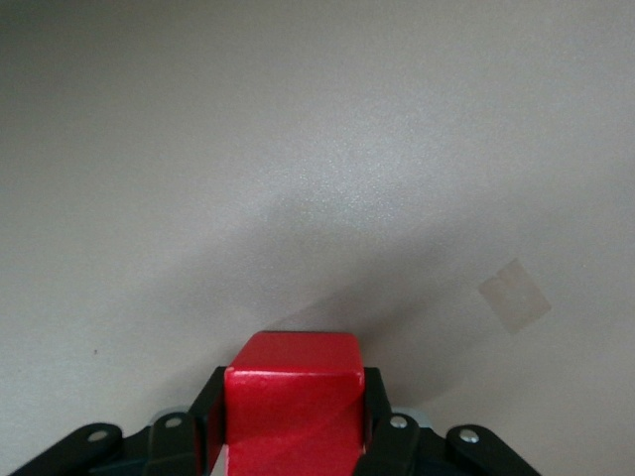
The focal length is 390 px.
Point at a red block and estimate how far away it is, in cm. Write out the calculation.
Pixel: (294, 384)
Endpoints: (225, 404), (362, 404)
Size in the image = 362 - 225 = 137 px
Real size ≈ 4.8 cm
Depth = focal length · real size / size in the image = 390 · 4.8 / 137 = 13.7 cm
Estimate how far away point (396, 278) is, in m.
0.181
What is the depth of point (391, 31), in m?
0.179
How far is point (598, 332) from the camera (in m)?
0.179
